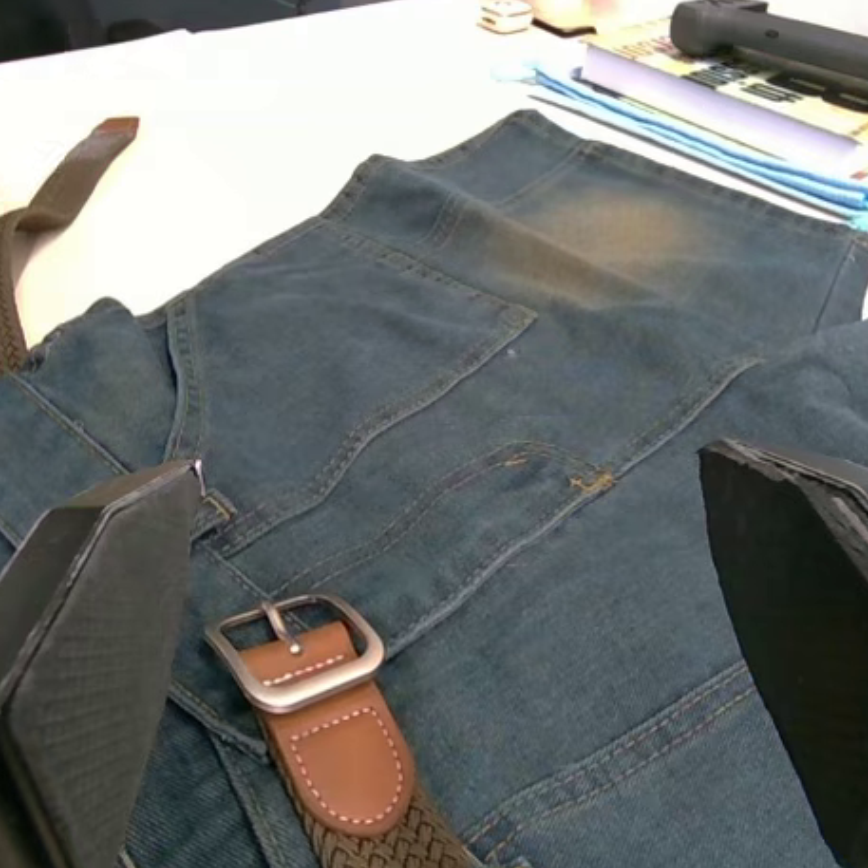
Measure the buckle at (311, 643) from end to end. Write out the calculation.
True span ~ 4.0 cm
Endpoints: (234, 675), (365, 621)
Span in pixels = sqrt((365 - 234)**2 + (675 - 621)**2) = 142 px
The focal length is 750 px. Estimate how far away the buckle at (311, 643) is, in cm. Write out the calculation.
Depth = focal length * true span / span in pixels = 750 * 4.0 / 142 = 21.1 cm
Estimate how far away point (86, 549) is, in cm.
7.1
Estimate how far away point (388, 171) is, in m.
0.450
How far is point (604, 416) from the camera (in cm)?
31.4
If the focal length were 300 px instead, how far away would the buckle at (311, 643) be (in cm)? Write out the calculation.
Depth = focal length * true span / span in pixels = 300 * 4.0 / 142 = 8.5 cm
